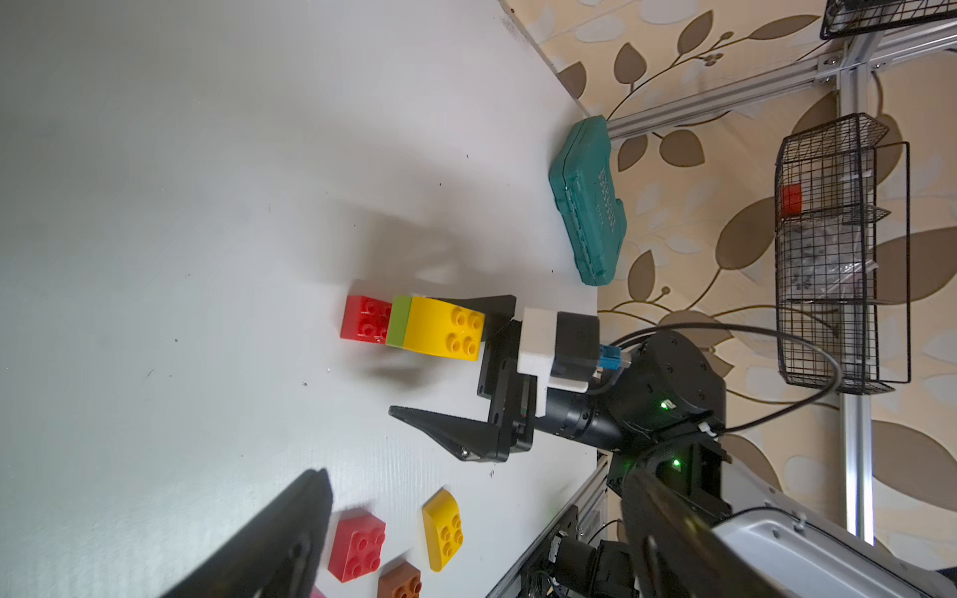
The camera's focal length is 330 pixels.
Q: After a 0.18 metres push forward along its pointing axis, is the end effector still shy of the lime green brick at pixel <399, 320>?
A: no
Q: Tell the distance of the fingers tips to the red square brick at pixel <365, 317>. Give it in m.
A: 0.186 metres
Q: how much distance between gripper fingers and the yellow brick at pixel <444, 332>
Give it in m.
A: 0.129 metres
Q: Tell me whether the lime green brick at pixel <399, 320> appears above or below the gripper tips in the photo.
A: above
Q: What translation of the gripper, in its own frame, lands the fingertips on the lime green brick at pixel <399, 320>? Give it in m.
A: left by 0.052 metres / down by 0.027 metres / forward by 0.134 metres
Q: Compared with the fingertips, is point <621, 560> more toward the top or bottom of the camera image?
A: bottom
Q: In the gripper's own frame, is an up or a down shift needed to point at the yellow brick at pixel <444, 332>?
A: down
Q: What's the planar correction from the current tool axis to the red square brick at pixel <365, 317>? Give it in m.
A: left by 0.086 metres / down by 0.040 metres
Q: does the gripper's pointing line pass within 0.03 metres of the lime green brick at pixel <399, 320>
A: no
